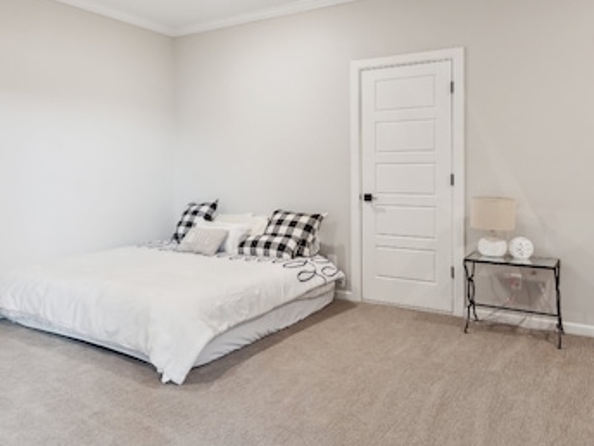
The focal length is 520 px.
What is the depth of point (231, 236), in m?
4.76
